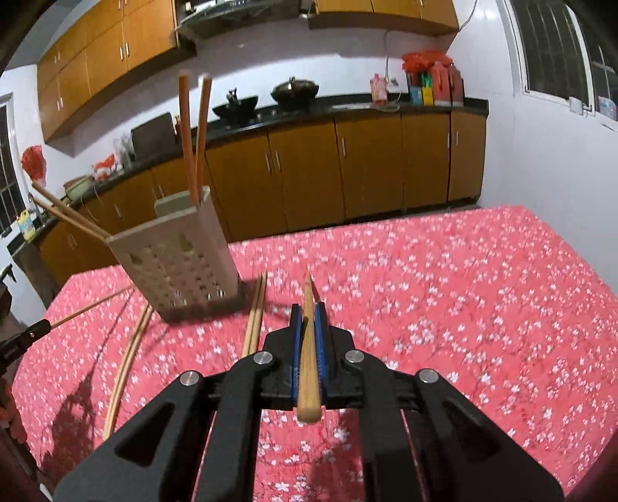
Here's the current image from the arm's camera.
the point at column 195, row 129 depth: 60.8 in
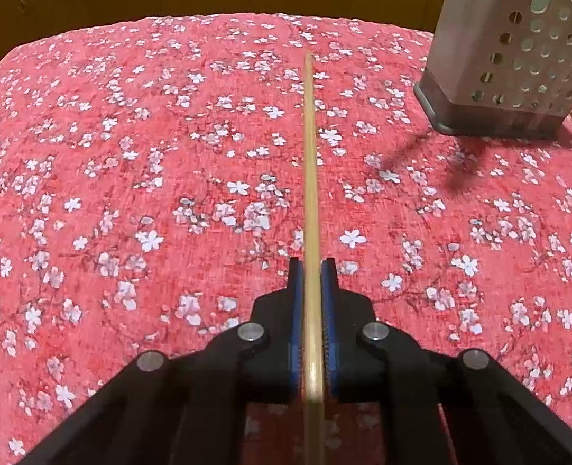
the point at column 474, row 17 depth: 4.8 in
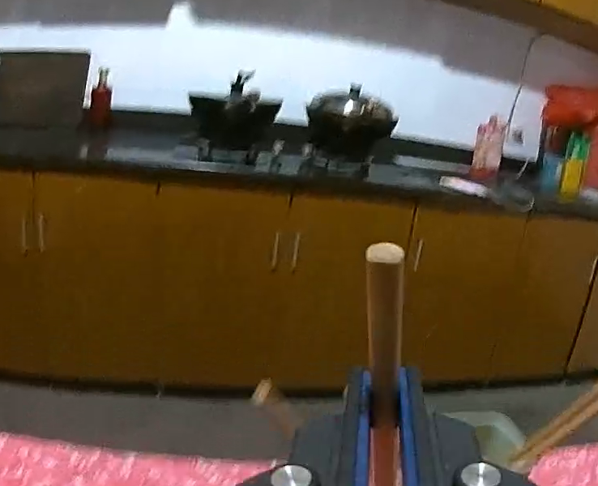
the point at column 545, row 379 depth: 70.9 in
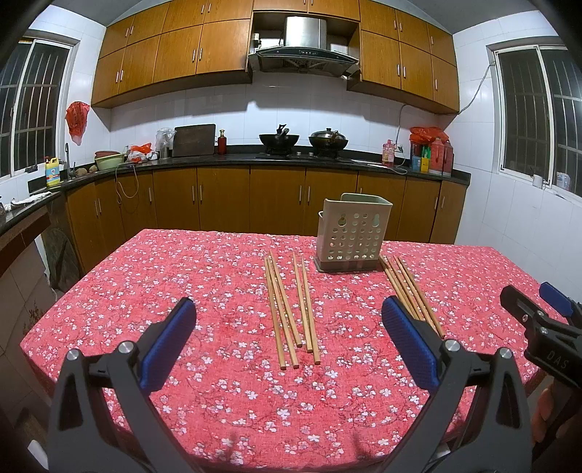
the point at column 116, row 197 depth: 55.0 in
